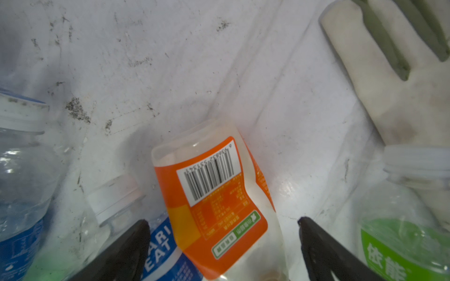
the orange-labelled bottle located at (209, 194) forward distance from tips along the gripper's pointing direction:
1.1 cm
